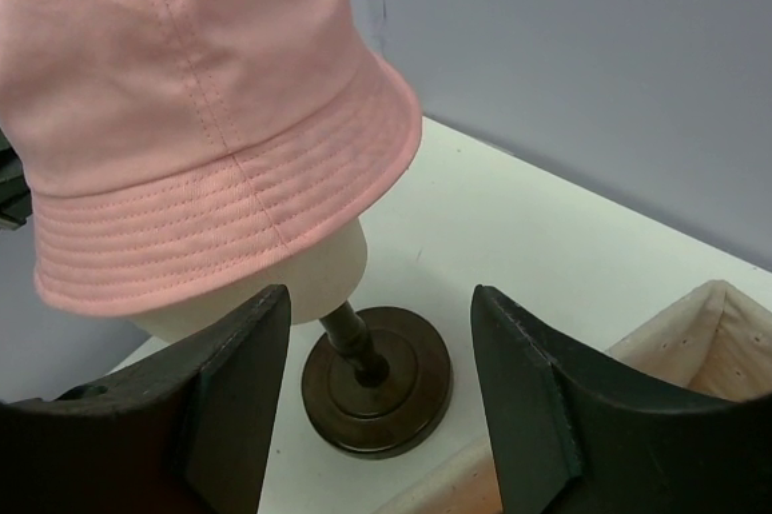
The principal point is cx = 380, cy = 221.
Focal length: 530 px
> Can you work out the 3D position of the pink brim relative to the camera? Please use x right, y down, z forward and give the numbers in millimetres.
(-95, 11, 208)
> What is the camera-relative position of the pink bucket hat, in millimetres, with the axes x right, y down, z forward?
(-72, -47, 196)
